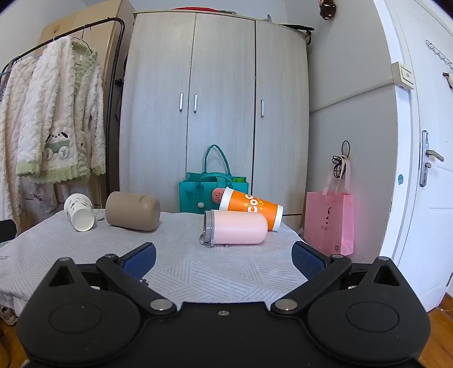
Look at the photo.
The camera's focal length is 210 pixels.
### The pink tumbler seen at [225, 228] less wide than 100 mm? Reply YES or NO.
YES

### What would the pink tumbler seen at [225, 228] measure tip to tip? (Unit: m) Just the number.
0.117

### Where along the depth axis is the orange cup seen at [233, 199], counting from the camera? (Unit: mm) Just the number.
455

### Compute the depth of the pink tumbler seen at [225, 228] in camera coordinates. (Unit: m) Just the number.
0.360

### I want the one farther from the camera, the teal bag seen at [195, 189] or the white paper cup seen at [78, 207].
teal bag

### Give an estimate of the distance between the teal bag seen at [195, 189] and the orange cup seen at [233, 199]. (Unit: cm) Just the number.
45.1

